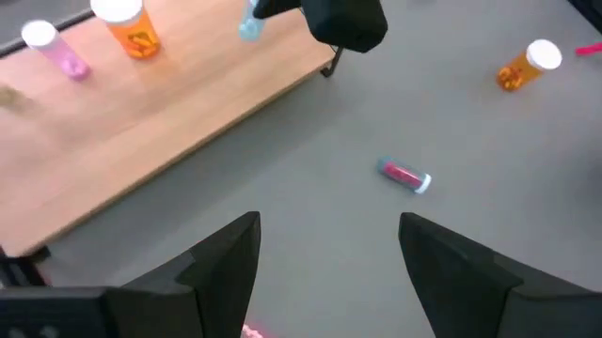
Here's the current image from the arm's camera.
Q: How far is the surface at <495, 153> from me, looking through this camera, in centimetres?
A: Approx. 42.6 centimeters
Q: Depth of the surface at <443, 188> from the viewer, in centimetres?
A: Approx. 40.4 centimeters
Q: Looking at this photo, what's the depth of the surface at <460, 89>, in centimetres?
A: Approx. 44.4 centimeters
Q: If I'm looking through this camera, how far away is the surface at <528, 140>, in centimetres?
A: Approx. 43.8 centimeters
